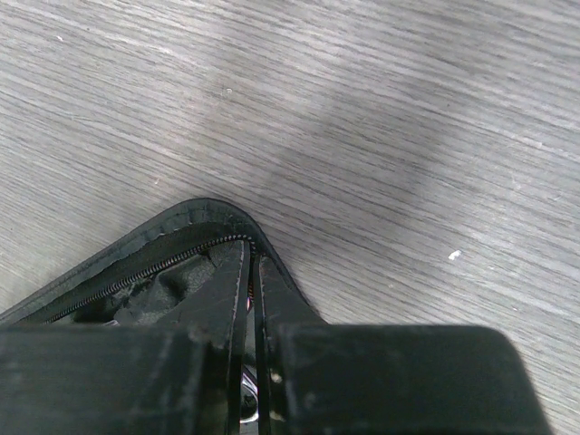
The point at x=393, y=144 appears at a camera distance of 0.125 m.
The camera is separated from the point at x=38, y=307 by 0.203 m.
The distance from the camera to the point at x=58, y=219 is 0.181 m.
